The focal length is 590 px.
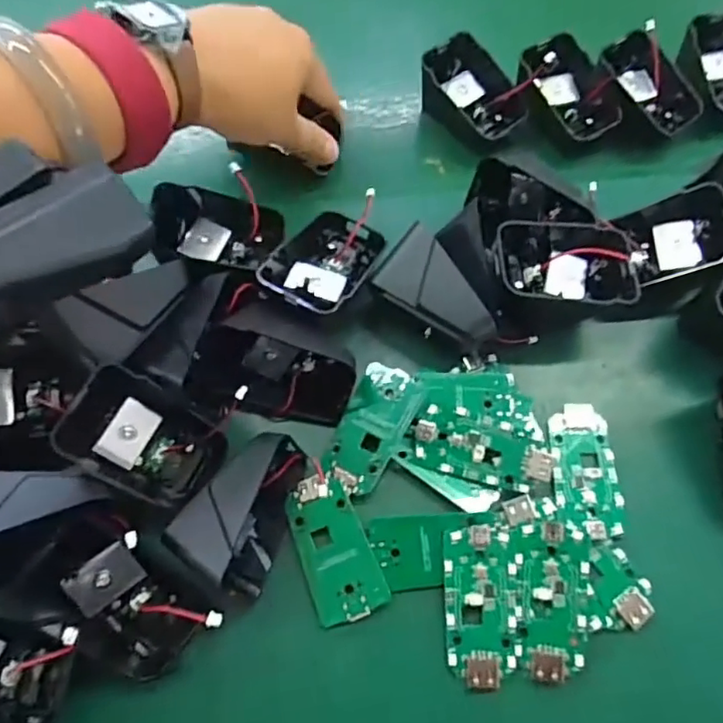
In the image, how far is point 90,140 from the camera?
0.212 m

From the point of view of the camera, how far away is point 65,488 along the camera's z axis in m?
0.249

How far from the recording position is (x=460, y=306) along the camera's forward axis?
11.15 inches

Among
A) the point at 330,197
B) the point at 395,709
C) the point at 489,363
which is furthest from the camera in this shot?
the point at 330,197

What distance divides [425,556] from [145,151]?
20.9 centimetres

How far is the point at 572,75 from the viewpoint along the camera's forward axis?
383 mm

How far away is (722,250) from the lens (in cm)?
30.5

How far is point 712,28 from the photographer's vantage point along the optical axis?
0.385 metres

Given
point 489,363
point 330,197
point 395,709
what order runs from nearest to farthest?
point 395,709
point 489,363
point 330,197

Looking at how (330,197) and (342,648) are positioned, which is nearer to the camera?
(342,648)

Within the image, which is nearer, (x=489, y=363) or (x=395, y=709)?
(x=395, y=709)

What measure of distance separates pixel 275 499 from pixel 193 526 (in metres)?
0.045

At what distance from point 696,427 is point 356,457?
0.175 m

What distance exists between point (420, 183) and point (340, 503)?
21.3cm

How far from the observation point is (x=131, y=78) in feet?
0.724

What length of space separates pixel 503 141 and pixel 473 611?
28.4 cm

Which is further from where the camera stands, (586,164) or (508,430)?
(586,164)

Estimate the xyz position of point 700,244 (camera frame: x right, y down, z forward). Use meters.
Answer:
(0.180, -0.062, 0.315)

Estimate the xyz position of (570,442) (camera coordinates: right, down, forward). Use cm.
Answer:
(10.3, 4.0, 29.3)

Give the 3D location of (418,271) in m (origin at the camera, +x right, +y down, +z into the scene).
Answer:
(0.028, -0.044, 0.291)

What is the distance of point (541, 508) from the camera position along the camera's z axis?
0.277 meters

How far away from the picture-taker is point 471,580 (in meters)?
0.263

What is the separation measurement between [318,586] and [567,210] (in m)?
0.229
